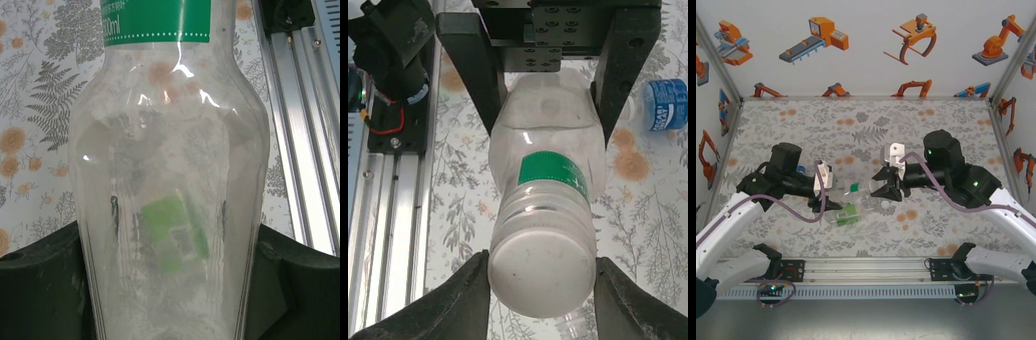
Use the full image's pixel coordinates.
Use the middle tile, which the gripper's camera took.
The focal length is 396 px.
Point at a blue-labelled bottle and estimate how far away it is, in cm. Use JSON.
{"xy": [667, 105], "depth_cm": 48.6}
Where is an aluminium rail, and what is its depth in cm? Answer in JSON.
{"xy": [386, 225], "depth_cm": 46.1}
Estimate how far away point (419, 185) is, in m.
0.49
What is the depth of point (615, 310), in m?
0.10
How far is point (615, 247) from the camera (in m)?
0.47
